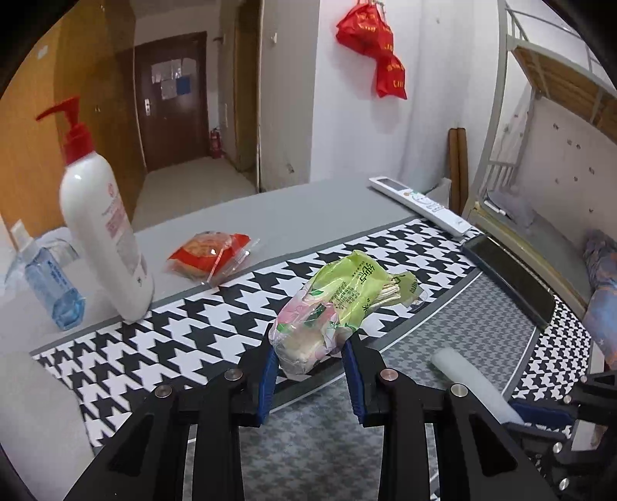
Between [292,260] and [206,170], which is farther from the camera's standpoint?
[206,170]

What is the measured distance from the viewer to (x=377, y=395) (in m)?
0.070

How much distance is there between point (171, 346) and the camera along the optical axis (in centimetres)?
15.9

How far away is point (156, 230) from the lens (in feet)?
0.897

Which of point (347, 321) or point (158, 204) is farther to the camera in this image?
point (158, 204)

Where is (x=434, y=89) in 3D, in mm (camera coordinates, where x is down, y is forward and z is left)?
(-1310, 1198, -914)

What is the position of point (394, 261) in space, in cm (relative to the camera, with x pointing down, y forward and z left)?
(-0.7, 24.9, -9.1)

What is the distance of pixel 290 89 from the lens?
1.073 metres

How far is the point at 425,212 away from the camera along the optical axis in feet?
1.035

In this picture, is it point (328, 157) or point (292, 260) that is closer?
point (292, 260)

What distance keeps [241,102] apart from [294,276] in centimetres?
252.5

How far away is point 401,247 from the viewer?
268 millimetres

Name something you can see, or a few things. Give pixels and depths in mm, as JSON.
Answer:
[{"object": "green snack bag", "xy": [339, 304], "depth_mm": 109}]

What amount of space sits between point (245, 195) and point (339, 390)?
2.123m

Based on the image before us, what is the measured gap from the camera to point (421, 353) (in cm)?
16.5

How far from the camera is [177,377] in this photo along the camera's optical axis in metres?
0.141

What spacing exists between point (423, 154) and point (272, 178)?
1212mm

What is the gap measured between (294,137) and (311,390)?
1376 millimetres
